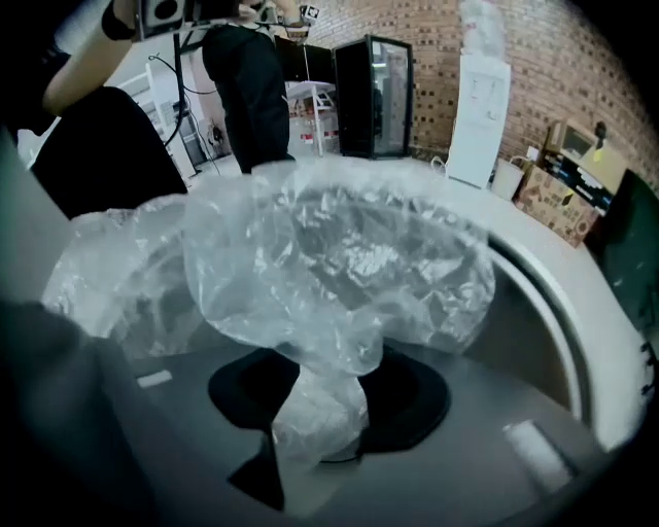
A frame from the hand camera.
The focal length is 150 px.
Distance of the surface at (374,128) from the lens?
Answer:
105.1 centimeters.
Please report the distance between the lens and the surface at (326,167).
Answer:
114.6 centimeters.
I need to know which is nearer the camera, the surface at (390,136) or the surface at (324,116).
Answer:
The surface at (390,136).
What's the camera's distance to the surface at (397,127)?
Answer:
106.7 centimeters.
